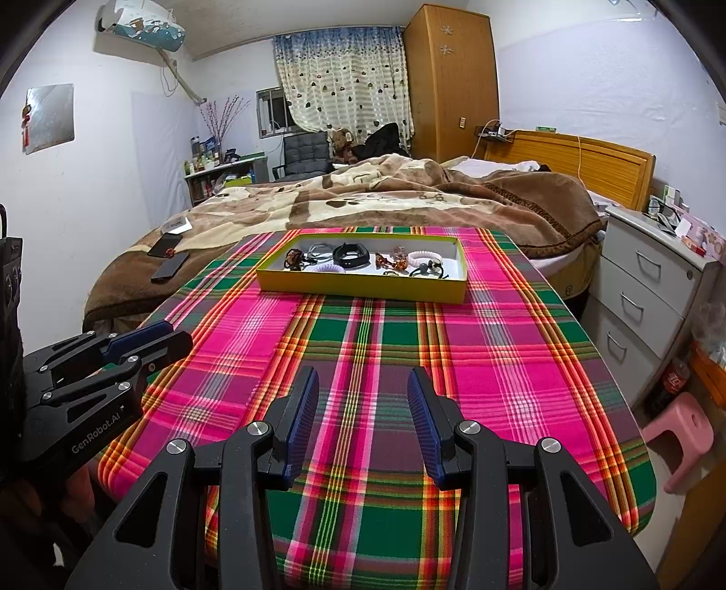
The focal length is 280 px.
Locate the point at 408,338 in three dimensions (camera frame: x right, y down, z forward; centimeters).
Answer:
(4.8, 3.5, 28.1)

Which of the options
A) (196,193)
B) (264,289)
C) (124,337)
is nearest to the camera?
(124,337)

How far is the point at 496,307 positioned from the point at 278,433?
308 mm

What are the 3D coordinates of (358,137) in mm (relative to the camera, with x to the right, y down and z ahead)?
(-24, -1679, 2451)

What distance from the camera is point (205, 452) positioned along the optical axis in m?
0.067

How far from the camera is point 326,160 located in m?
2.418

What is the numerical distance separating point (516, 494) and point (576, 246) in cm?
81.9

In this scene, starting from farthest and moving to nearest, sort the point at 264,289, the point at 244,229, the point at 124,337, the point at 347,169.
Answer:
1. the point at 347,169
2. the point at 244,229
3. the point at 264,289
4. the point at 124,337

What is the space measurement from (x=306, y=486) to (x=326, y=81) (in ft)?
9.933

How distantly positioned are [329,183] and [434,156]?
1.121 m

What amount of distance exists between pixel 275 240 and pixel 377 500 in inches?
21.20

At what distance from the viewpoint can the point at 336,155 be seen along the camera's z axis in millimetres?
2445

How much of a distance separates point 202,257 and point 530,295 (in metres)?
0.761

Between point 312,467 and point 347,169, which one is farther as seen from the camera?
point 347,169

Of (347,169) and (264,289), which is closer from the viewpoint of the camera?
(264,289)

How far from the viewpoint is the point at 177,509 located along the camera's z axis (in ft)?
0.136

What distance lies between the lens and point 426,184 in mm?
1295

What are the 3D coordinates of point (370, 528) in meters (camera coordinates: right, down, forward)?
(0.005, 0.136, 0.129)

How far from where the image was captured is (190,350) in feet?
0.533

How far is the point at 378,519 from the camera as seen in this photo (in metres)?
0.134

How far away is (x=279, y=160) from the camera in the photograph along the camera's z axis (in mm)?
2487

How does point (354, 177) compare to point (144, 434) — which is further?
point (354, 177)

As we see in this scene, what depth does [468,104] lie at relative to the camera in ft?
5.372
